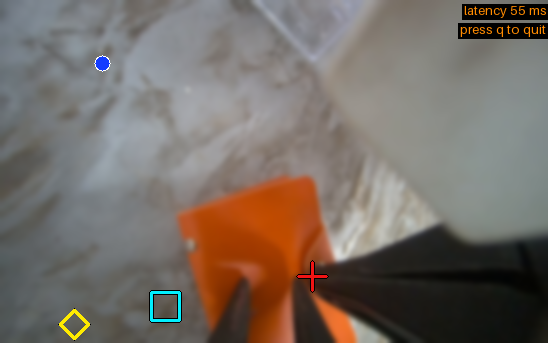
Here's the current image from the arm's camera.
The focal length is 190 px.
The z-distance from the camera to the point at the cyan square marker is 3.6 in.
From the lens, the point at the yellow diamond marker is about 3.0 in away.
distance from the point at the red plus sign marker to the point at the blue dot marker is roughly 5.5 in
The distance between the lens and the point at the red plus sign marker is 4.1 in.
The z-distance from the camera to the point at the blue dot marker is 3.3 in.
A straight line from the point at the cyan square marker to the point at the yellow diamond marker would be 1.3 in long.
